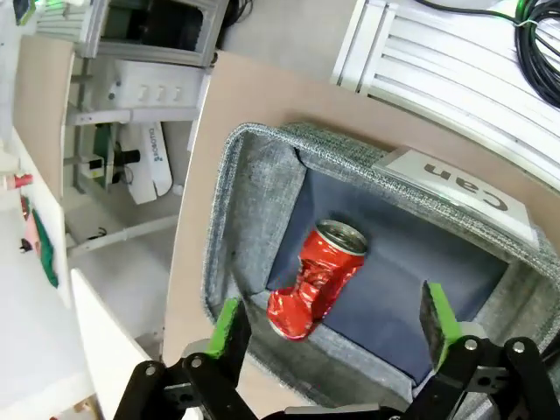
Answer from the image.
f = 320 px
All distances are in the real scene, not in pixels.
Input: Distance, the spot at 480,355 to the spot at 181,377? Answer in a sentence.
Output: My estimate is 10.6cm.
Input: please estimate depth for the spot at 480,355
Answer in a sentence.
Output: The spot at 480,355 sits about 8.7cm away.
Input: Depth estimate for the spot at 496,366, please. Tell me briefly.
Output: Estimated at 8.3cm.
